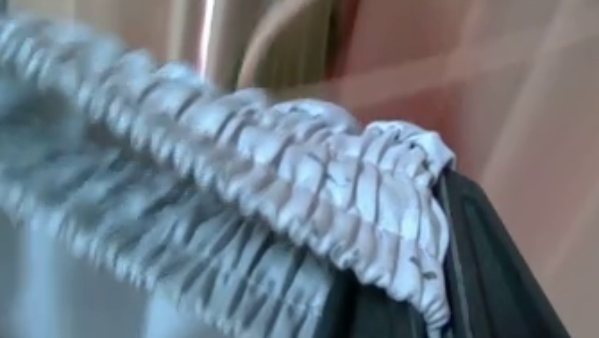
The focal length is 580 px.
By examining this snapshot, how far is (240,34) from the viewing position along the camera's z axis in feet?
2.216

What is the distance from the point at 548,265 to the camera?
0.598m

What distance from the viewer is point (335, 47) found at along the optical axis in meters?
0.624

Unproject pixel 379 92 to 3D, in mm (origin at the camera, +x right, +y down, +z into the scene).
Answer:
(88, -81, 616)

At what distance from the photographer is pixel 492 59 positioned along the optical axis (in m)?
0.534

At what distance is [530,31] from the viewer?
0.505 meters

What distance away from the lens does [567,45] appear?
1.622 ft

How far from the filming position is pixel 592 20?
1.562ft

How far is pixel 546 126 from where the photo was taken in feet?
1.754

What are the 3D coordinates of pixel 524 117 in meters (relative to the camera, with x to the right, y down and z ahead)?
(0.220, -0.050, 0.542)

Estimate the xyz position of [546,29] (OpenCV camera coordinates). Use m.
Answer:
(0.220, -0.124, 0.497)

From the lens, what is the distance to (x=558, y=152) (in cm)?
54.0
